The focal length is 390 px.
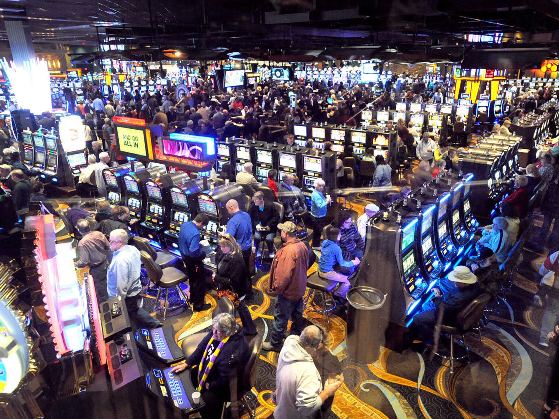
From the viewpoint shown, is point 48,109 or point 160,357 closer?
point 160,357

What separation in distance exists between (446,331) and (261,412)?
228 centimetres

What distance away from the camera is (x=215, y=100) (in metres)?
21.2

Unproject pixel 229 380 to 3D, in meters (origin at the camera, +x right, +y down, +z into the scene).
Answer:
(-0.45, 1.55, 3.56)

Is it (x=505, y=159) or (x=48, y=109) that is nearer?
(x=505, y=159)

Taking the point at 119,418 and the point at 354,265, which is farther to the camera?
the point at 354,265

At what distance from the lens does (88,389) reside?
9.10ft

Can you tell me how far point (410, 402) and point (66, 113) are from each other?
15.0m

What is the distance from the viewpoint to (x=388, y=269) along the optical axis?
4.72 metres

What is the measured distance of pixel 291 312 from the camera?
5045 mm

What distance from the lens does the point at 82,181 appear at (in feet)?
30.5

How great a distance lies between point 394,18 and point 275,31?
352cm

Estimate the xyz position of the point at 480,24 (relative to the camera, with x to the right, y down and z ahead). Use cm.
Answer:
(448, -414, 875)

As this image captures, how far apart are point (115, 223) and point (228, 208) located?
1.74m

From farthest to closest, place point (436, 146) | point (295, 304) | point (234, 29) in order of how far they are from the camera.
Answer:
point (436, 146)
point (234, 29)
point (295, 304)

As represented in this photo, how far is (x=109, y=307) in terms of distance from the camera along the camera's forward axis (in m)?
4.03

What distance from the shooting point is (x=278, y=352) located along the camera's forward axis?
201 inches

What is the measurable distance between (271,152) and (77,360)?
6.96m

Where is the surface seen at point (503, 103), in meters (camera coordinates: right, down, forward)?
(10.66, -5.04, 18.59)

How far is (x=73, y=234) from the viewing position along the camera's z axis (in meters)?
6.92

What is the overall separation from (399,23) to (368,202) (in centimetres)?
411

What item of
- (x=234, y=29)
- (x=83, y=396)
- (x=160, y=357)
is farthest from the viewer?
(x=234, y=29)

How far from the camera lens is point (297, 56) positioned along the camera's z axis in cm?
1563
